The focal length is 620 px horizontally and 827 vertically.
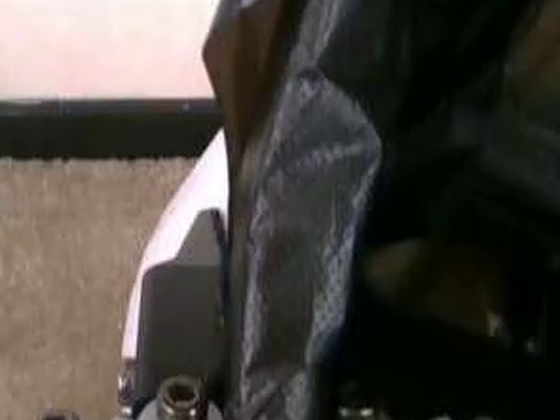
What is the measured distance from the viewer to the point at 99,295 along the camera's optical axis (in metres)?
0.48

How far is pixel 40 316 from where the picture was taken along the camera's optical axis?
0.45 metres

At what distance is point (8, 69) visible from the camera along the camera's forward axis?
0.46 m

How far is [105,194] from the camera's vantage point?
0.52 metres

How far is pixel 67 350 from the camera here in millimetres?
448

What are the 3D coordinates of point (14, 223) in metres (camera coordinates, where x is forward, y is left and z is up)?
(0.483, 0.221, -0.008)

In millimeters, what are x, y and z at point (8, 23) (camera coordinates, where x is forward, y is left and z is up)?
(432, 200, 104)

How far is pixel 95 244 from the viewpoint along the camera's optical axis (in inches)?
19.61

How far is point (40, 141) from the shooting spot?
0.50 m

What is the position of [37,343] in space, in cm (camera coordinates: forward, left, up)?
(44.3, 18.5, -7.6)

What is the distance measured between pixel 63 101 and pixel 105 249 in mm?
99

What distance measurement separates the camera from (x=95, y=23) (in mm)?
454

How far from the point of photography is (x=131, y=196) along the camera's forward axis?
529mm
